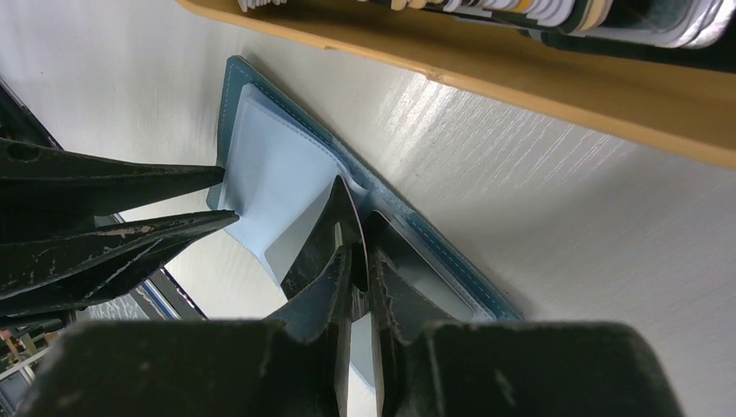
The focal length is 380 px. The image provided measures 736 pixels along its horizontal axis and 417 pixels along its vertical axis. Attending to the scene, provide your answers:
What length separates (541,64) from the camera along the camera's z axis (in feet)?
0.264

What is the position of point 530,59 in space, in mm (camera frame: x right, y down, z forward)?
(37, -34, 84)

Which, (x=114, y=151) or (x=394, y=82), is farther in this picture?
(x=114, y=151)

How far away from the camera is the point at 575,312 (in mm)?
119

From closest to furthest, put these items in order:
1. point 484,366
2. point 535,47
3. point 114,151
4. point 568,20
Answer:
point 484,366
point 568,20
point 535,47
point 114,151

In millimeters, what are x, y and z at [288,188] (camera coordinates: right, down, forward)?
(-35, -10, 171)

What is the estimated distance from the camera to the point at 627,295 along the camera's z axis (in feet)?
0.354

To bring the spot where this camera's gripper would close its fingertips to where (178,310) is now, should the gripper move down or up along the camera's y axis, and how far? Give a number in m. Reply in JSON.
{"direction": "down", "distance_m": 0.079}

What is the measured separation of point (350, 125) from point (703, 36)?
0.101m

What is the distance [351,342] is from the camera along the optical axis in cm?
18.8

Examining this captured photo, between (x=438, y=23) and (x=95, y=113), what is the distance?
292 millimetres

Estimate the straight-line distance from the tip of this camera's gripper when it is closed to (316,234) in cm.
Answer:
2.8

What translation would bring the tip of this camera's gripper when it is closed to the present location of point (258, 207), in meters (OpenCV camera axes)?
(-0.052, -0.018, 0.038)

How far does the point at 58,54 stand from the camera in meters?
0.281

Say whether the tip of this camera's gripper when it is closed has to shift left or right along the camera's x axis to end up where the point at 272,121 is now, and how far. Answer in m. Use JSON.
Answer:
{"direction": "left", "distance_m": 0.037}

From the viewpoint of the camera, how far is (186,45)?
18.4 cm

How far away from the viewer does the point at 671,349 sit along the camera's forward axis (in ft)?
0.350

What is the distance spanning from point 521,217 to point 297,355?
9.4 cm

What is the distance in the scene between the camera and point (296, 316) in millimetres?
79

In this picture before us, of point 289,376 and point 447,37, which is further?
point 447,37

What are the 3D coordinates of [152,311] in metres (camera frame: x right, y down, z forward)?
(-0.226, 0.107, 0.395)

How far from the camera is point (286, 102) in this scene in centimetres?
15.3

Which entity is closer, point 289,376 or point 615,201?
point 289,376

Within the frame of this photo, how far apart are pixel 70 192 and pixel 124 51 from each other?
10.8cm

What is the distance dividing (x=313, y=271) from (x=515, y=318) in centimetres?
8.9

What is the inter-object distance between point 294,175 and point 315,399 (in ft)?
0.380

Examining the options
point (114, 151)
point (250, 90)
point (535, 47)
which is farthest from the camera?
point (114, 151)
